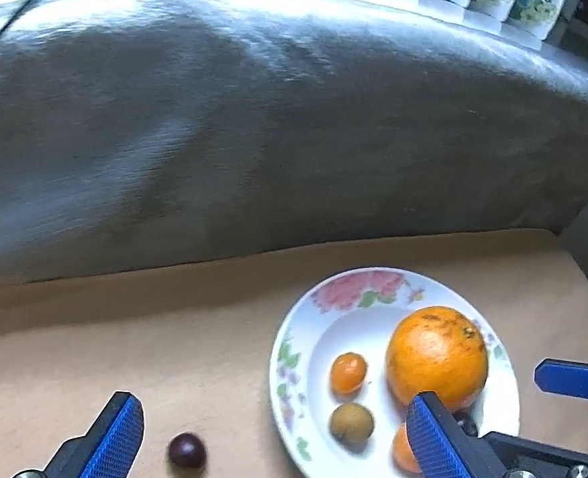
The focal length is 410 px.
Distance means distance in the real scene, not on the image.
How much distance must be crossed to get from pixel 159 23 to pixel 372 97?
0.122m

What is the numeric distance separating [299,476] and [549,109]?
0.319 metres

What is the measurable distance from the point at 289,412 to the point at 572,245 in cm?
52.1

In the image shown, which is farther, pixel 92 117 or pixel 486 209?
pixel 486 209

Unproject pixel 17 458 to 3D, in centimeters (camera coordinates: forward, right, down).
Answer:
(18.1, -16.8, 12.9)

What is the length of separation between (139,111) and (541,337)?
14.21 inches

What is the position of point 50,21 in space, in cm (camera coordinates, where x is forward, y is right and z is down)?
(15.0, -11.2, -10.7)

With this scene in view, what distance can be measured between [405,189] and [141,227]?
0.186 m

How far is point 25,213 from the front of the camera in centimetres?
19.4

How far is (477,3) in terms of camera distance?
15.17 inches

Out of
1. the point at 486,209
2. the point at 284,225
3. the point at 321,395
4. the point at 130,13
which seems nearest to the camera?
the point at 130,13

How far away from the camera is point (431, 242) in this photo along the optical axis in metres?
0.351

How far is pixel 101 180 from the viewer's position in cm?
20.1

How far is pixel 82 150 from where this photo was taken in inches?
7.47

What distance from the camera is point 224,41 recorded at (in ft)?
0.582

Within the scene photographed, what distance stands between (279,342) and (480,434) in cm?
15.3

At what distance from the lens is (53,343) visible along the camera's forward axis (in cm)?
23.5

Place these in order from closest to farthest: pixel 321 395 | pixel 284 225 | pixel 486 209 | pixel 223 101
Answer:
pixel 223 101 < pixel 321 395 < pixel 284 225 < pixel 486 209

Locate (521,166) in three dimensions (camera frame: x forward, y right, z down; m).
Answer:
(0.313, 0.195, -0.066)

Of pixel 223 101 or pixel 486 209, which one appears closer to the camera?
pixel 223 101

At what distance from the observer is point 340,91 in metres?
0.214

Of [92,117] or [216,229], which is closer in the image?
[92,117]

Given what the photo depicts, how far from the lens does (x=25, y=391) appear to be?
0.210m
